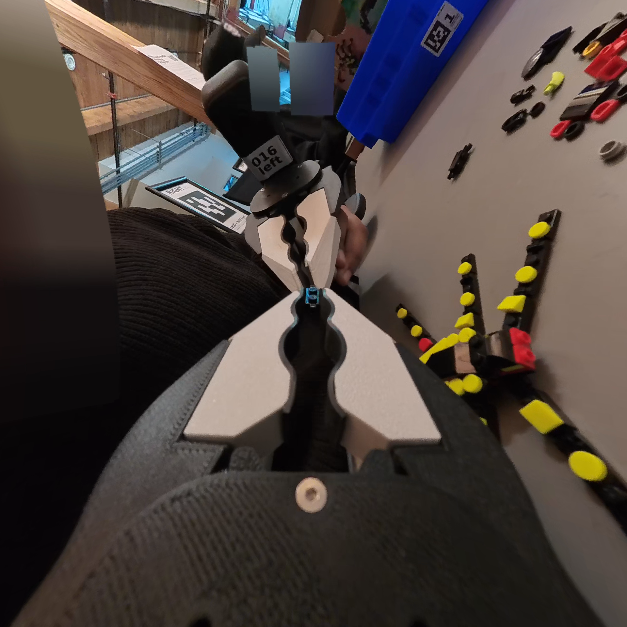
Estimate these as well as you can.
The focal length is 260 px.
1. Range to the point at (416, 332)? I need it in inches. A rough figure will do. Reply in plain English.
The depth is 7 inches.
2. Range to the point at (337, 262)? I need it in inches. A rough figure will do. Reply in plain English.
The depth is 8 inches.
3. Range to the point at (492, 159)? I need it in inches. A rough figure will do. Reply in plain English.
The depth is 8 inches.
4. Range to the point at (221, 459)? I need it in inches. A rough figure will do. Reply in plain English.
The depth is 2 inches.
